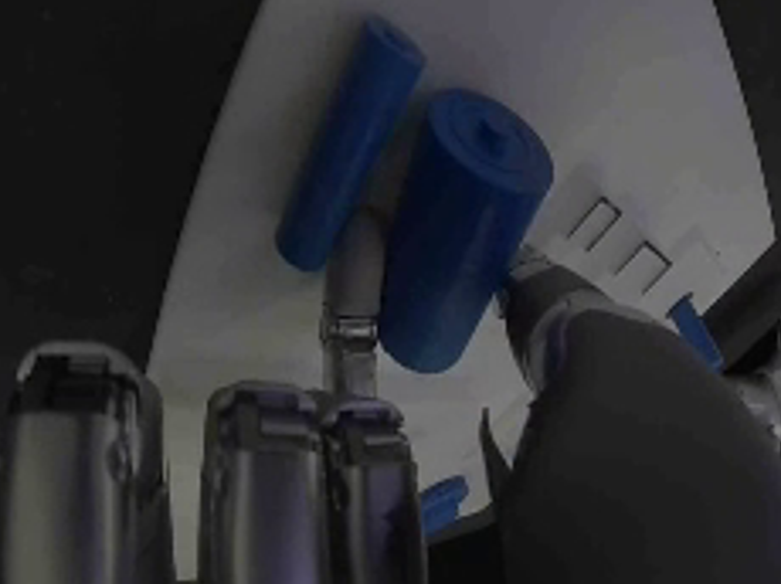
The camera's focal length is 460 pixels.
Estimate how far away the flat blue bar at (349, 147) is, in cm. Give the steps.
Actual size ~ 1.4 cm
Edge pixels: (317, 135), (377, 159)
Size in the image = sqrt((377 - 317)**2 + (159 - 135)**2) = 65 px
Distance = focal length * actual size / size in the image = 460 * 1.4 / 65 = 9.9 cm
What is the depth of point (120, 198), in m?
0.095
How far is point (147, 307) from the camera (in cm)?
12.0
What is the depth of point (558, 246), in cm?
16.1
